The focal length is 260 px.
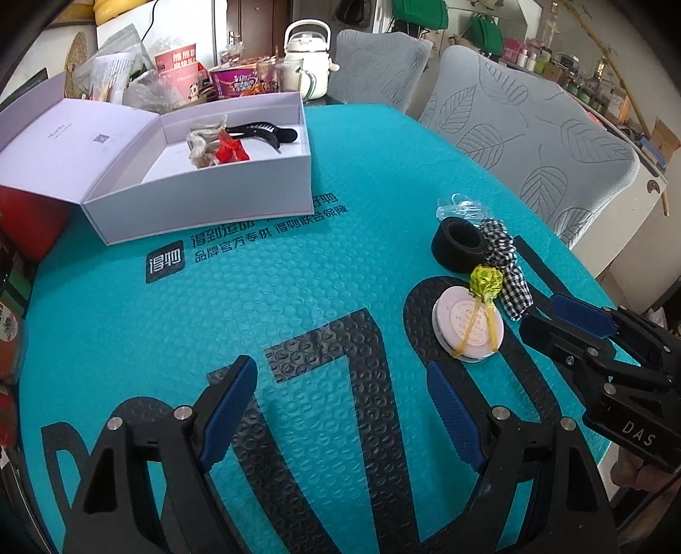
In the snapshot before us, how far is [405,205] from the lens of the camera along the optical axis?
0.774ft

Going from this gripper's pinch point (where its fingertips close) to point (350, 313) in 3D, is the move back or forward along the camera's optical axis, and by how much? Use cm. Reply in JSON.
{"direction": "forward", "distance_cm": 3.7}

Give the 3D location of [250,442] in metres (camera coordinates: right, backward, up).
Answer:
(-0.048, -0.118, -0.083)

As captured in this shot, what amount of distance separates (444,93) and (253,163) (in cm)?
47.2

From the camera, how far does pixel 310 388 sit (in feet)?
0.454

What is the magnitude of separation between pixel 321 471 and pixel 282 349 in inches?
2.92

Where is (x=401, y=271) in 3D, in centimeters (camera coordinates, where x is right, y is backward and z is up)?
(4.6, -19.0, 1.3)

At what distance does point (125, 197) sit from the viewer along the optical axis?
0.156 meters

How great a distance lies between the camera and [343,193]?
0.786 feet

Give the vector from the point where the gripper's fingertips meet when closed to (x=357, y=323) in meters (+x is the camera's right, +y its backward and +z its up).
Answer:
(0.012, -0.033, 0.013)

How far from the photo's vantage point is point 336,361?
0.148m

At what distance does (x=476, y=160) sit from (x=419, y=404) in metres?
0.456

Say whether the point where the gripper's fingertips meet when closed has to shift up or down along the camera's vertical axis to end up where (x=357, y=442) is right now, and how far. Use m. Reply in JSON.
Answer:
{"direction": "down", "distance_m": 0.047}

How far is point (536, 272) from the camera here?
202 mm

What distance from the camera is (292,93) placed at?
0.288 meters

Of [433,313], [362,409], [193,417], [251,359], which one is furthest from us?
[433,313]

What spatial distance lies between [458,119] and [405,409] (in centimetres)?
52.1

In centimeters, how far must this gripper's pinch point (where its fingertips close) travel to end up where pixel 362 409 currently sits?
3.5

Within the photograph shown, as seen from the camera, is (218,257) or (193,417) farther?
(218,257)

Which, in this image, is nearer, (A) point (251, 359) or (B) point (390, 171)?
(A) point (251, 359)

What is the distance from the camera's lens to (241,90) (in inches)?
14.54

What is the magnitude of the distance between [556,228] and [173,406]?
0.529m

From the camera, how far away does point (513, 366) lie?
15.1cm

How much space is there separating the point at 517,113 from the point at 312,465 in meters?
0.577

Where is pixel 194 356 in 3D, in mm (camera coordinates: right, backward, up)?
(-90, -141, -42)

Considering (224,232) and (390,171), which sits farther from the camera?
(390,171)

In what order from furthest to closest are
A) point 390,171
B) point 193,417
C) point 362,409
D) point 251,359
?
point 390,171 → point 362,409 → point 251,359 → point 193,417
